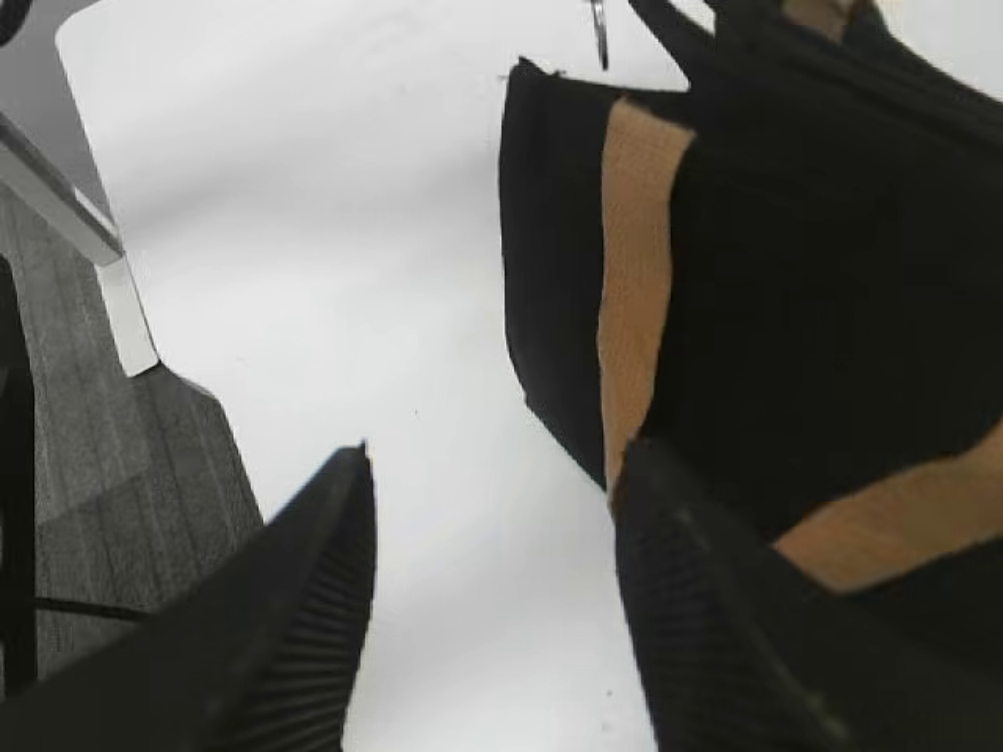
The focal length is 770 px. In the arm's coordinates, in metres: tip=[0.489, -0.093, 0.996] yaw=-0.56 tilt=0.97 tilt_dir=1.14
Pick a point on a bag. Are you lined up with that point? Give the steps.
Bag: at (817, 249)
Spot straight below the gripper: (594, 688)
Gap right in the picture: about 0.080 m
Gap up in the picture: about 0.093 m
Picture right, in the arm's axes = (cos(yaw), sin(yaw)) = (cos(-0.56), sin(-0.56)) = (0.847, -0.531)
Picture up, in the arm's axes = (-sin(yaw), cos(yaw)) = (0.531, 0.847)
Move = gap right * picture right + gap up * picture up = 0.080 * (0.847, -0.531) + 0.093 * (0.531, 0.847) = (0.117, 0.036) m
Target = tip + move = (0.489, -0.093) + (0.117, 0.036) = (0.606, -0.057) m
Distance to move = sqrt(0.117^2 + 0.036^2) = 0.122 m
Lined up (within 0.02 m)? 0.122 >= 0.02, so no
